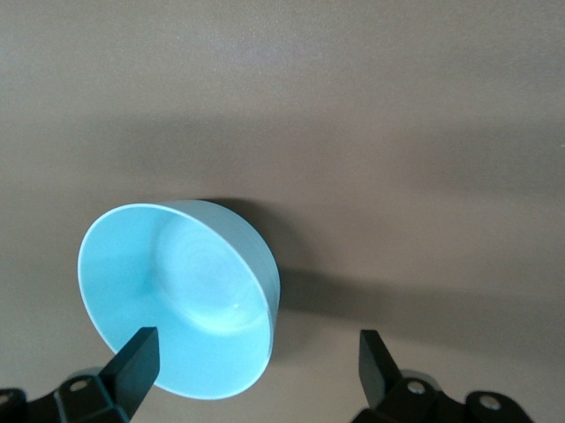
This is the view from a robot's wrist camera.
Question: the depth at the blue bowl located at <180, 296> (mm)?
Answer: It's roughly 233 mm from the lens.

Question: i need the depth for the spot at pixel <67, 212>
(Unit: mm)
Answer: It's 244 mm away.

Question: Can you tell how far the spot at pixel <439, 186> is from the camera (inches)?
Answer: That's 6.4 in.

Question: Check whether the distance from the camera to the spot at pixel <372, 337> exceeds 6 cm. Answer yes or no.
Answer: yes

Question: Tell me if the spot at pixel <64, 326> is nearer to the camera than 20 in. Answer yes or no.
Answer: yes

